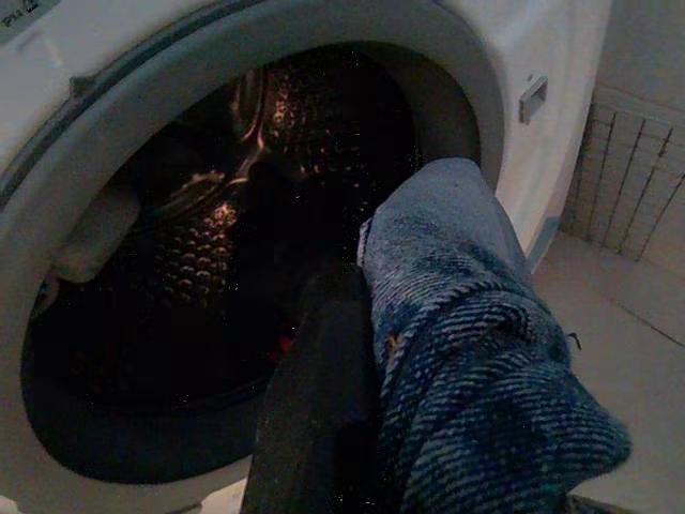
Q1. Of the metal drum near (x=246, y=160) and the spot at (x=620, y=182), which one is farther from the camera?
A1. metal drum near (x=246, y=160)

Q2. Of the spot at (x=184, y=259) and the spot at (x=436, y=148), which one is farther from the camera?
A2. spot at (x=184, y=259)

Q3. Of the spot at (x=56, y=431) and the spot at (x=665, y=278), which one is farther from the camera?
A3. spot at (x=665, y=278)

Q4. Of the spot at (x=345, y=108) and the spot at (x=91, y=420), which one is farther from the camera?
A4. spot at (x=345, y=108)

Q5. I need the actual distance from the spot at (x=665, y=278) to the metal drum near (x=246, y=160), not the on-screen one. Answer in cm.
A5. 66

